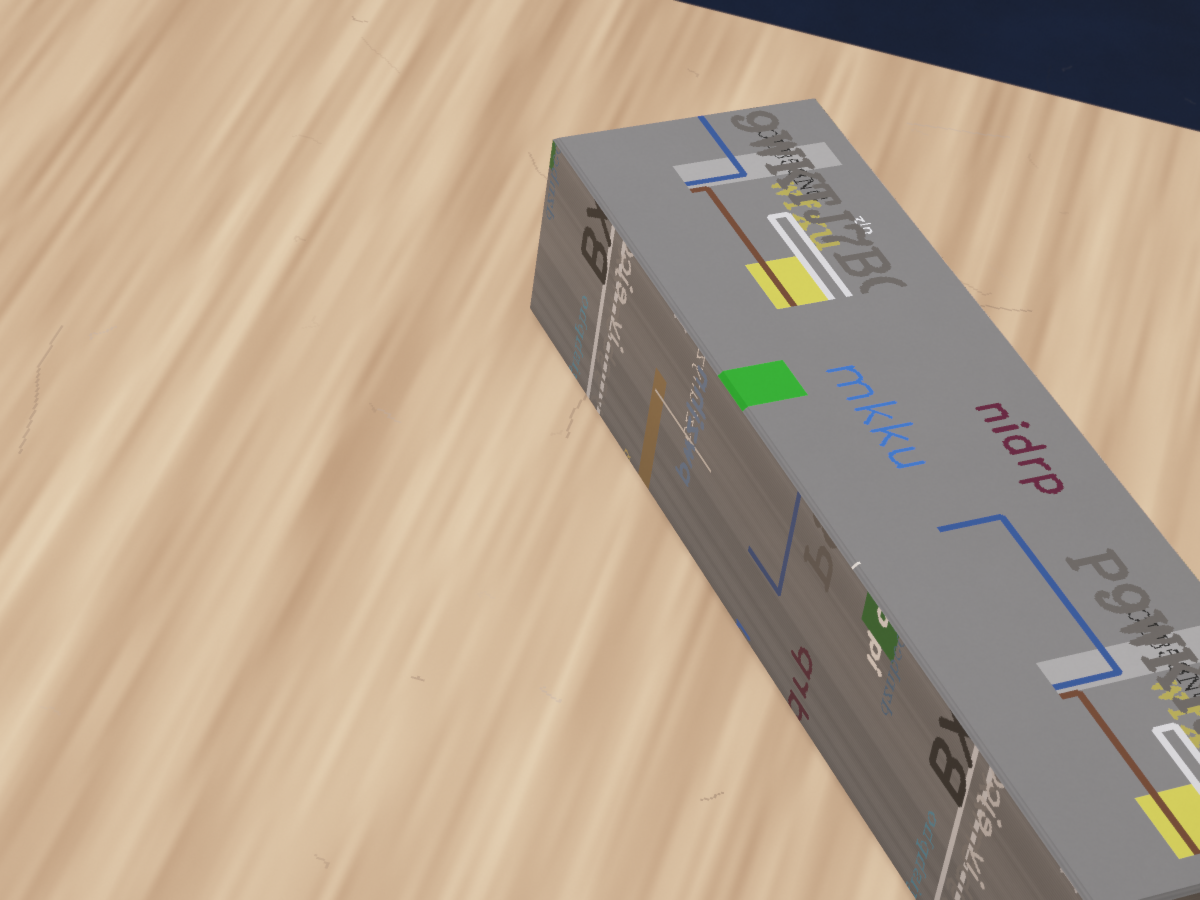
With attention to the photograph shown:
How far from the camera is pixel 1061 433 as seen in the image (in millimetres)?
540

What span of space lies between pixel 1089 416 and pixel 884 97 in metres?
0.10

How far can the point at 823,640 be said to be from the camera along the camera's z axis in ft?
1.72

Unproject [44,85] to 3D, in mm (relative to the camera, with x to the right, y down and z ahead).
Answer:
(-100, -66, 642)

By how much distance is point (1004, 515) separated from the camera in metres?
0.52

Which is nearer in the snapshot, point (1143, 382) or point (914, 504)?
point (914, 504)

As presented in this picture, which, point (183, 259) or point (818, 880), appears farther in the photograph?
point (183, 259)

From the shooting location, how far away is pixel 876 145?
0.66 meters

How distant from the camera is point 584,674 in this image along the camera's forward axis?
0.54m

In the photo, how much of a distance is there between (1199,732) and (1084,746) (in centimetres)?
1.7

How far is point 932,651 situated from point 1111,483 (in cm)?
5.1

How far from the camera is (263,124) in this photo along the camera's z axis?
641mm

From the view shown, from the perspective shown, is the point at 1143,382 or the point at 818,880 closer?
the point at 818,880

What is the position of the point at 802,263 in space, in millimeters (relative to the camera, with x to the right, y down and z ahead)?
(32, -30, 566)

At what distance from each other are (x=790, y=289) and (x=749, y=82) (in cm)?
11.9

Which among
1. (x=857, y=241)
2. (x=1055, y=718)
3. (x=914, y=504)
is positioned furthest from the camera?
(x=857, y=241)

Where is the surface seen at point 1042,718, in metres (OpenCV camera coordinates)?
(0.061, 0.037, 0.491)

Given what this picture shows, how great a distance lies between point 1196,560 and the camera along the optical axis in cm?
57.9

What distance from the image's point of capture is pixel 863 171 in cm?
58.8

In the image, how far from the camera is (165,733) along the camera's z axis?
0.52m

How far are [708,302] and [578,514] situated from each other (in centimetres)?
4.1

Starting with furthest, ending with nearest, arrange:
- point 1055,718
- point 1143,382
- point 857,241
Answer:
point 1143,382
point 857,241
point 1055,718

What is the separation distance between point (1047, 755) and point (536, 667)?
90 mm
